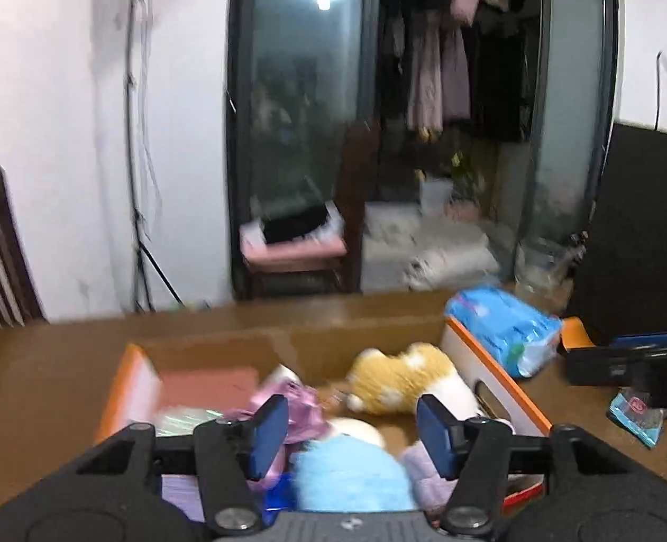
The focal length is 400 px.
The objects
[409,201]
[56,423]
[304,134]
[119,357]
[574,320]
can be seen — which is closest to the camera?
[56,423]

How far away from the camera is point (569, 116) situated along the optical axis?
197.6 centimetres

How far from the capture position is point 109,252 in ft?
5.46

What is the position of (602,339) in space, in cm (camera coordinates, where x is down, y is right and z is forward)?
(9.2, 39.4, 47.6)

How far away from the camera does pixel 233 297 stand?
1931mm

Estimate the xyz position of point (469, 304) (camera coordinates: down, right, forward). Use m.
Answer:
(0.039, 0.167, 0.465)

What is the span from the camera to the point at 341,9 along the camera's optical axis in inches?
63.28

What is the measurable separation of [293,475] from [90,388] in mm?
290

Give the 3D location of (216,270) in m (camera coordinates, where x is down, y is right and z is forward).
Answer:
(-0.009, -0.561, 1.838)

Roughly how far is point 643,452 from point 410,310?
14.69 inches

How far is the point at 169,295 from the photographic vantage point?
1752mm

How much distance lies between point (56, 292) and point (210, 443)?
140.2 centimetres

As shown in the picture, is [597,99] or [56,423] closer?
[56,423]

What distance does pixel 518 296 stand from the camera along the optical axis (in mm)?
559

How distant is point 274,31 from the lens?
1.59 m

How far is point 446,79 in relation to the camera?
2756 mm

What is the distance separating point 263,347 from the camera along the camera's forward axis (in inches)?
14.83

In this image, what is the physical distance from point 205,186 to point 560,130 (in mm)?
2013

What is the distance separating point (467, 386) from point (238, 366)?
23.0 centimetres

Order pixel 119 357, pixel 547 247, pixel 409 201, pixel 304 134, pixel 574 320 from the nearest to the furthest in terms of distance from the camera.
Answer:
pixel 119 357 < pixel 574 320 < pixel 547 247 < pixel 304 134 < pixel 409 201

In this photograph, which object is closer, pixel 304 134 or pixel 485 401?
pixel 485 401

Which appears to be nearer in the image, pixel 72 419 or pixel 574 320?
pixel 72 419

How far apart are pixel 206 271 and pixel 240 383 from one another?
5.122 feet
